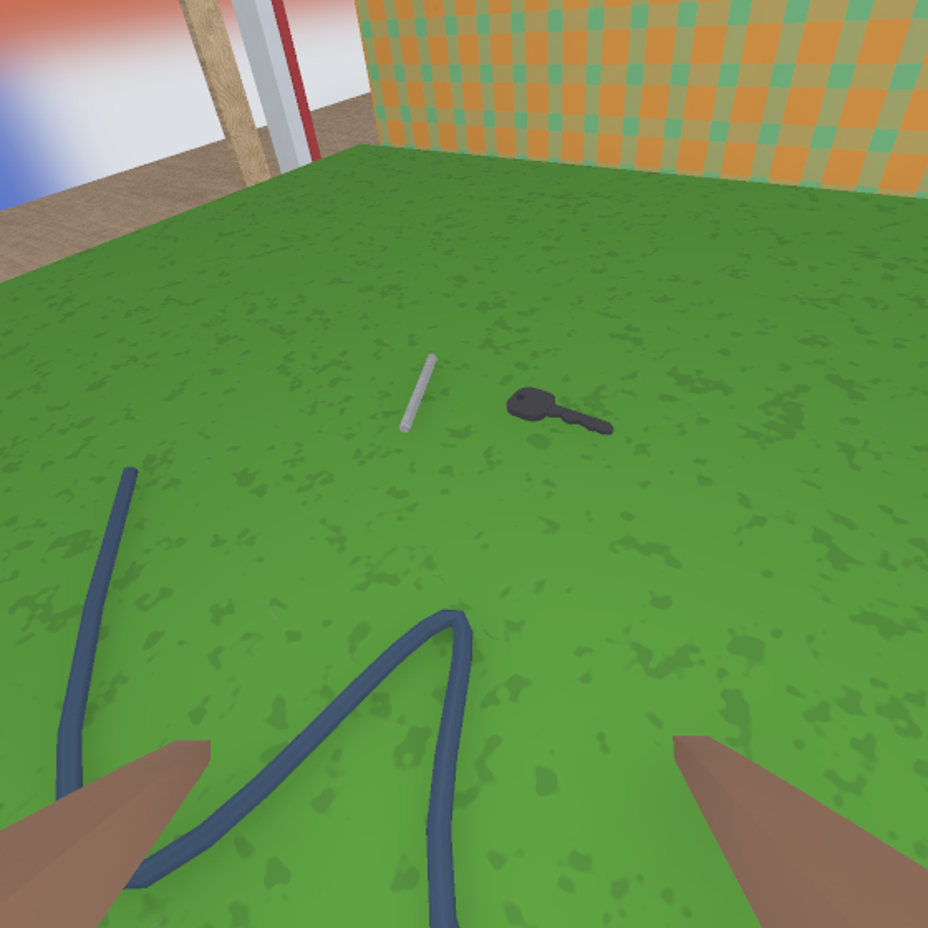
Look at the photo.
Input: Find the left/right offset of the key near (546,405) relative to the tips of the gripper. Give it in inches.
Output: 1.5 right
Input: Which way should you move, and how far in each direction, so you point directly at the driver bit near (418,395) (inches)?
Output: 0.7 left / 3.7 up
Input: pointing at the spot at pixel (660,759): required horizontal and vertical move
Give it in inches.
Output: 2.1 right / 0.2 down
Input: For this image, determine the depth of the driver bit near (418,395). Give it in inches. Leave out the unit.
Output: 10.2
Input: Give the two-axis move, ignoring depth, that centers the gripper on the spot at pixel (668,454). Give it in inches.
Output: 3.2 right / 2.7 up
